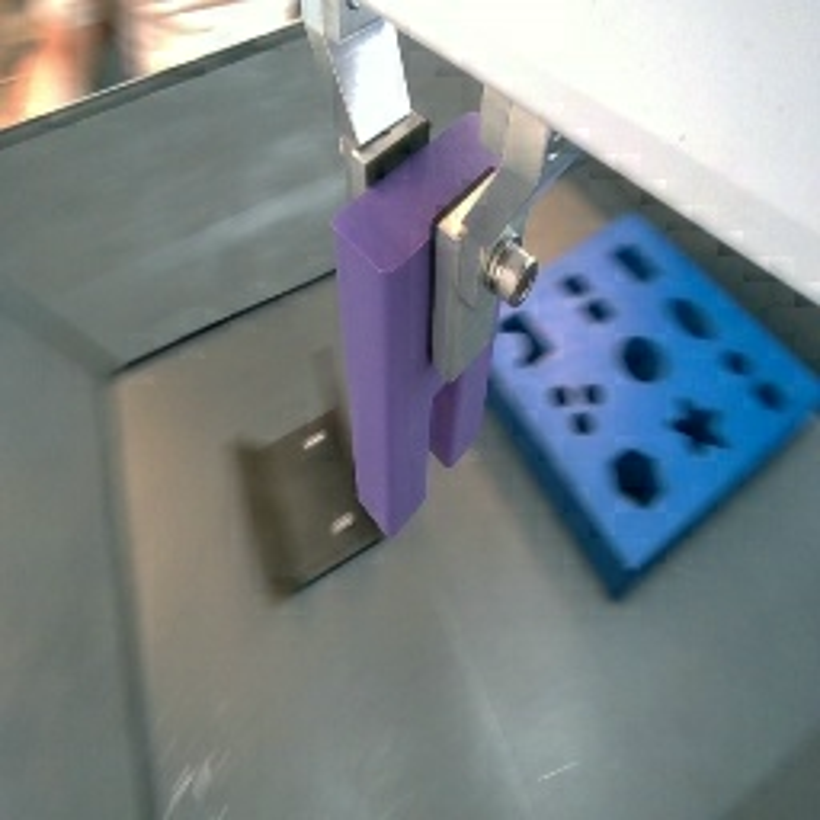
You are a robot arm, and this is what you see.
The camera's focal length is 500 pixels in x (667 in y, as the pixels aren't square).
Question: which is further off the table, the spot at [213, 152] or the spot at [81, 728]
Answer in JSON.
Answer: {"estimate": "spot at [213, 152]"}

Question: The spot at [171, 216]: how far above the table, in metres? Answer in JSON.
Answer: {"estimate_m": 0.08}

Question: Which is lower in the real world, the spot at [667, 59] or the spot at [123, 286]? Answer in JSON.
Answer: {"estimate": "spot at [123, 286]"}

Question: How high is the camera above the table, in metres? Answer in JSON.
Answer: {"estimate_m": 0.41}

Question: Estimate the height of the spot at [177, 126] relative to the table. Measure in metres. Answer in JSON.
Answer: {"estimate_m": 0.13}

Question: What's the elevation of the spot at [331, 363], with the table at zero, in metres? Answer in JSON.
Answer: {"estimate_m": 0.00}

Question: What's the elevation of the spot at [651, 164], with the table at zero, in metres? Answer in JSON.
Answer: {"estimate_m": 0.37}

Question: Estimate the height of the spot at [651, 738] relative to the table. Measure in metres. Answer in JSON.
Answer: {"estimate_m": 0.00}

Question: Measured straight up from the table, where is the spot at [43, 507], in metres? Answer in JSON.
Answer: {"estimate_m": 0.05}

